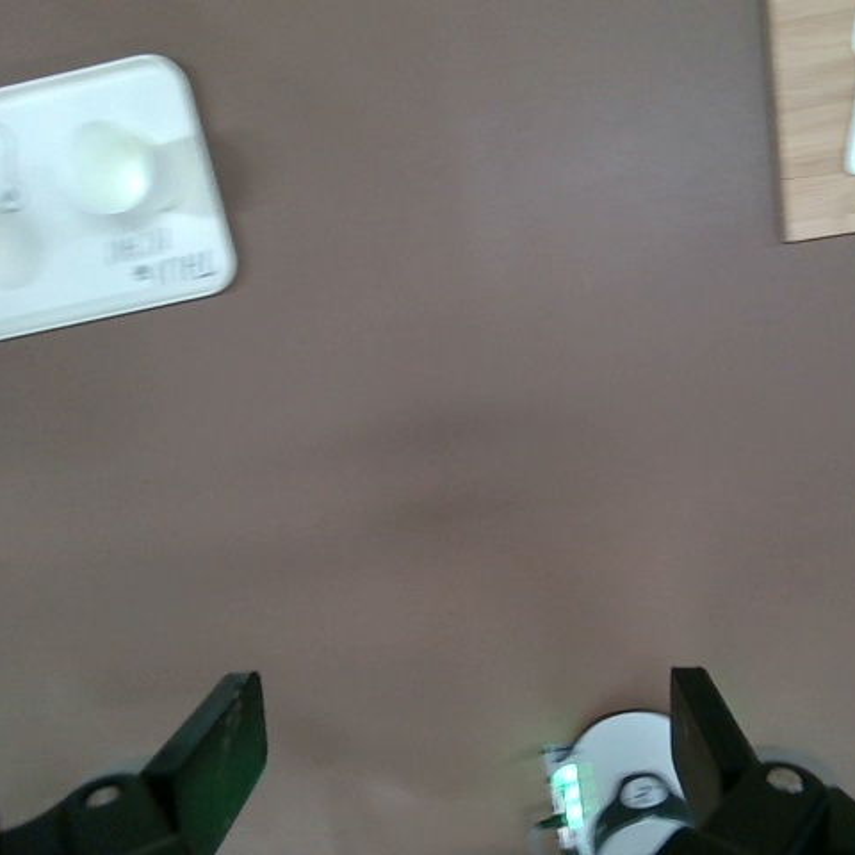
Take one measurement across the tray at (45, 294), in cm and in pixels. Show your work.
Real size ≈ 22.4 cm
Edge pixels: (42, 79), (94, 319)
Size in the image = sqrt((94 - 42)^2 + (319 - 79)^2) = 246 px
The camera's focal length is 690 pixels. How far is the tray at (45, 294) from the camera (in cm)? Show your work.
Depth = focal length * real size / size in the image = 690 * 22.4 / 246 = 62.8 cm
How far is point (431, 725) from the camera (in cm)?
78.5
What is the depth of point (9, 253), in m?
0.678
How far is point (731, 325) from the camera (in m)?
0.669
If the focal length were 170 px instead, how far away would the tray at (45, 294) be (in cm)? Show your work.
Depth = focal length * real size / size in the image = 170 * 22.4 / 246 = 15.5 cm
